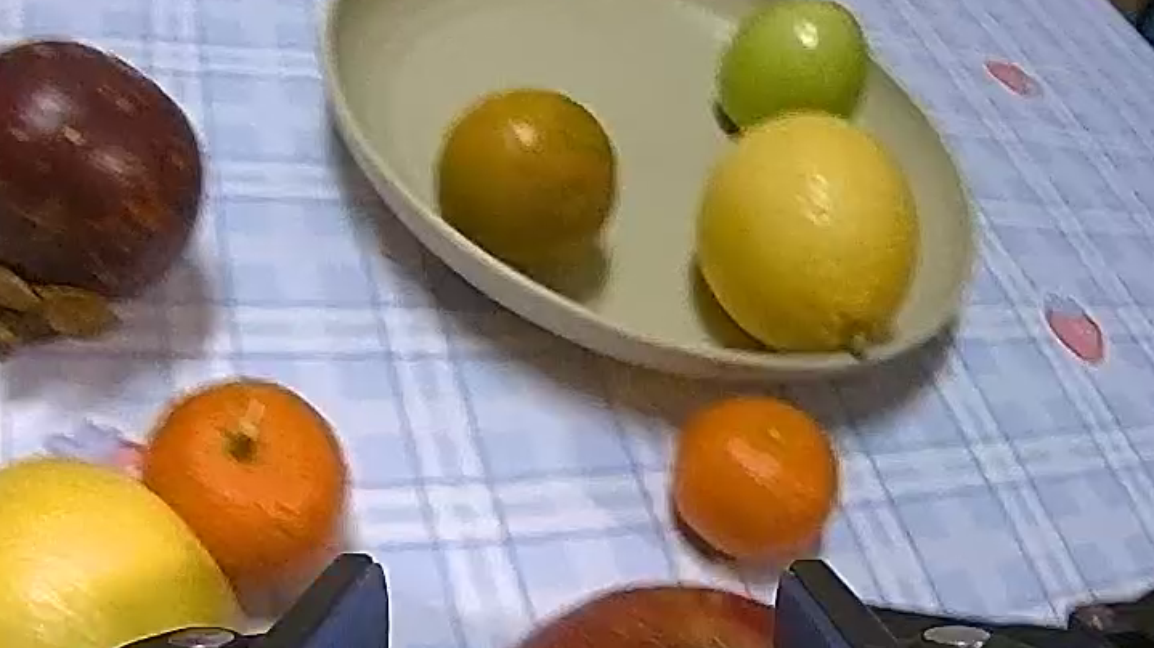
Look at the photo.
Input: For my lab report, what is the width of the yellow fruit seen at [806, 225]? In inches, please. Reply in plain English.
Output: A grasp on the yellow fruit seen at [806, 225] requires a jaw opening of about 2.1 inches.
Input: distance from the plate seen at [467, 8] to the green fruit seen at [798, 52]? In inches, please. Reply in plain English.
Output: The plate seen at [467, 8] and the green fruit seen at [798, 52] sit about 4.0 inches from each other.
Input: The orange fruit seen at [753, 486] — how wide is it in reality? In inches, please. Reply in plain English.
Output: The orange fruit seen at [753, 486] measures 1.4 inches across.
